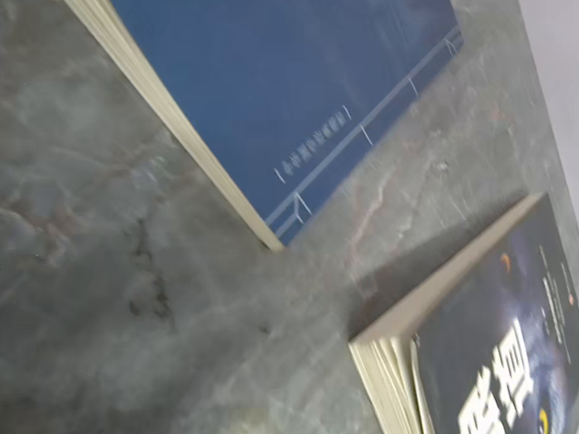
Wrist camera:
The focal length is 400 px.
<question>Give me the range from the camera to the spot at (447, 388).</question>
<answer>Approx. 16.1 cm.</answer>
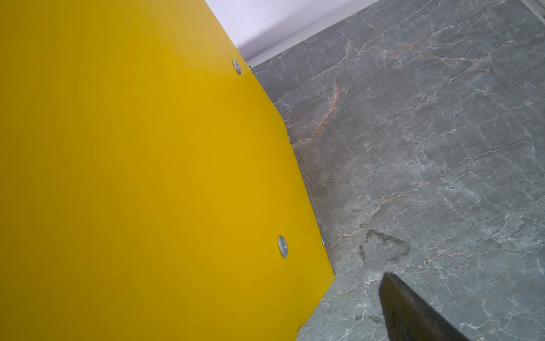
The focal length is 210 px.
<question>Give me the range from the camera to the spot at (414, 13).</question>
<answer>Approx. 26.3 cm.</answer>
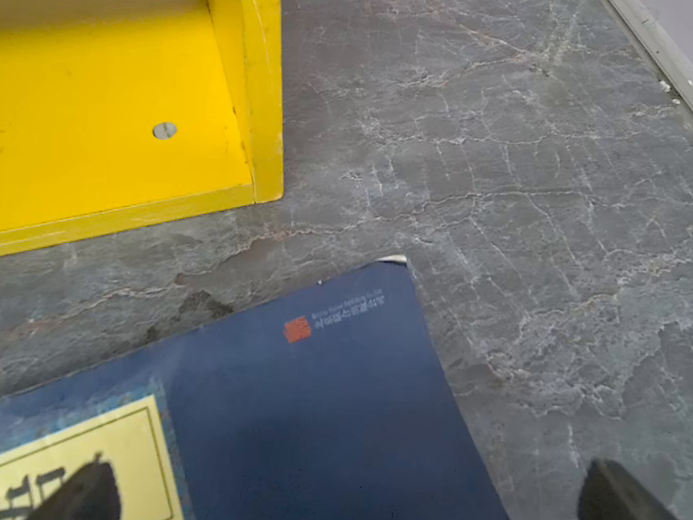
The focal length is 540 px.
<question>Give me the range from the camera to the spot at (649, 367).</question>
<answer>Approx. 19.7 cm.</answer>
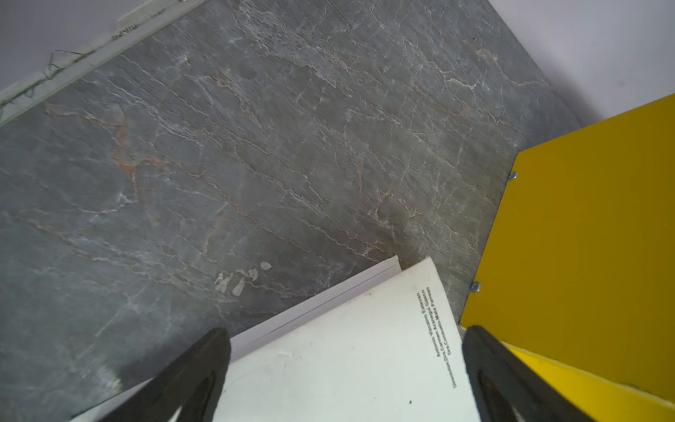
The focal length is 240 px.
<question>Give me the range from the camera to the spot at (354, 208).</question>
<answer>Approx. 20.1 cm.</answer>
